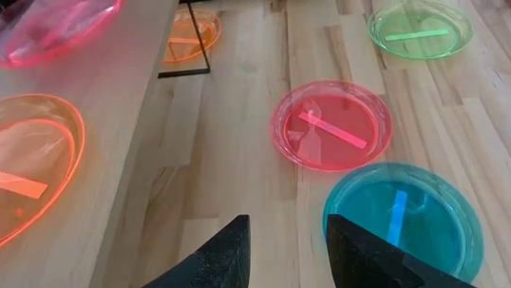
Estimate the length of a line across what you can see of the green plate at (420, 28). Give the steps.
Actual size ≈ 16.5 cm
Opposite edges: (369, 29), (472, 29)
Apparent size = 472 − 369 = 103 px
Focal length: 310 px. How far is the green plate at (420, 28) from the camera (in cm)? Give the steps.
Distance = focal length × actual size ÷ apparent size = 310 × 16.5 ÷ 103 = 49.7 cm
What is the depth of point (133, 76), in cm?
29.5
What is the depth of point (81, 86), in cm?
29.3
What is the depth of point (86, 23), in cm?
34.6
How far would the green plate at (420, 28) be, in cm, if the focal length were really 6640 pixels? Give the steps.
Distance = focal length × actual size ÷ apparent size = 6640 × 16.5 ÷ 103 = 1063.7 cm
